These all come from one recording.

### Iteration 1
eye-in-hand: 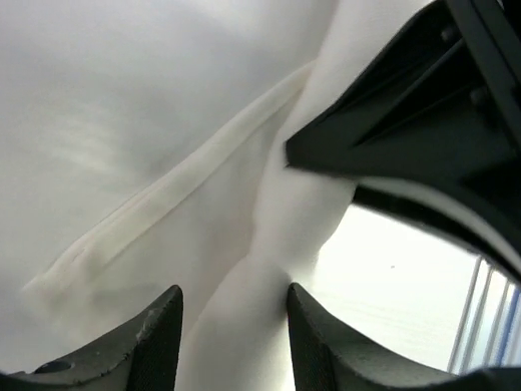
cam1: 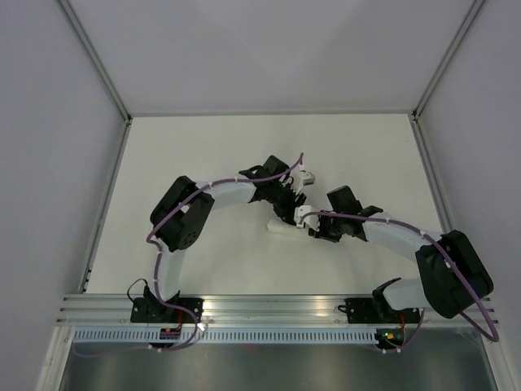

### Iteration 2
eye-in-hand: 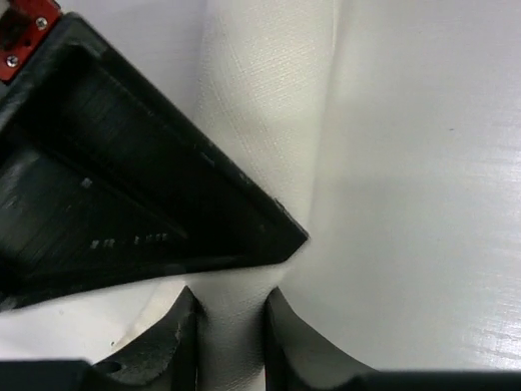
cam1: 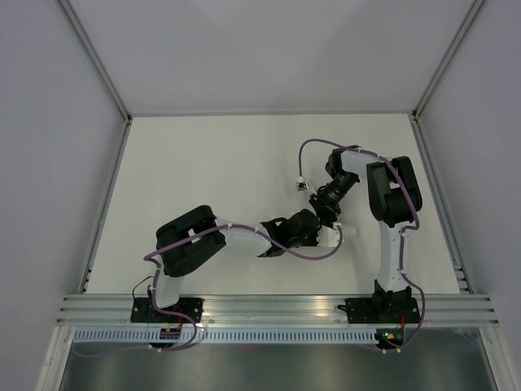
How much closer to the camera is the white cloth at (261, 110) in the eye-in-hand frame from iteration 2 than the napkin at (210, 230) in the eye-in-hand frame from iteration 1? 4.0 cm.
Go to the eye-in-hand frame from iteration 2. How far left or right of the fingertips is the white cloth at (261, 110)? Right by 1.0 cm.
